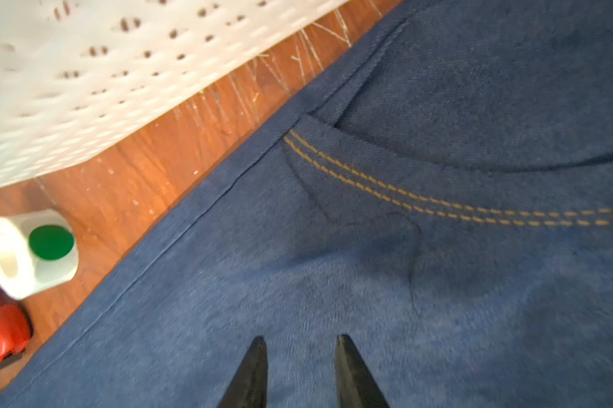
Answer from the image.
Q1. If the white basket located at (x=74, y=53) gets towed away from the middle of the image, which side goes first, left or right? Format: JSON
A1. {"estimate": "left"}

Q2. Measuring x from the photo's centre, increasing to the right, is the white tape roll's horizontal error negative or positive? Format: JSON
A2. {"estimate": "negative"}

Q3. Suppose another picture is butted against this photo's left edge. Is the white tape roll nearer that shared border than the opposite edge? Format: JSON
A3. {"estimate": "yes"}

